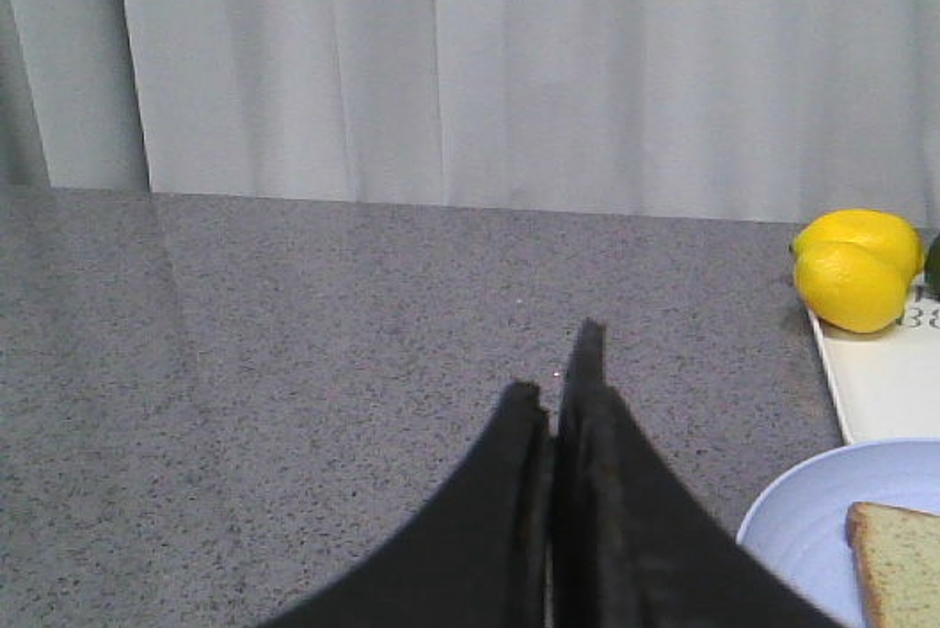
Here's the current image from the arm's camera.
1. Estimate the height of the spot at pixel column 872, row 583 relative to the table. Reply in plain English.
Relative to the table, the height of the spot at pixel column 872, row 583 is 2.4 cm.
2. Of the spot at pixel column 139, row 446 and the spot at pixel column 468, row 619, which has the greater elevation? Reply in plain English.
Of the spot at pixel column 139, row 446 and the spot at pixel column 468, row 619, the spot at pixel column 468, row 619 is higher.
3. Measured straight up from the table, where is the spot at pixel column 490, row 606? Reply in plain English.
Measured up from the table, the spot at pixel column 490, row 606 is at 24.4 cm.
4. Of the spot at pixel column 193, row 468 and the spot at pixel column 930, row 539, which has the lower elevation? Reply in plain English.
Of the spot at pixel column 193, row 468 and the spot at pixel column 930, row 539, the spot at pixel column 193, row 468 is lower.
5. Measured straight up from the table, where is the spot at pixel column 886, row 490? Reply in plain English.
Relative to the table, the height of the spot at pixel column 886, row 490 is 1.5 cm.
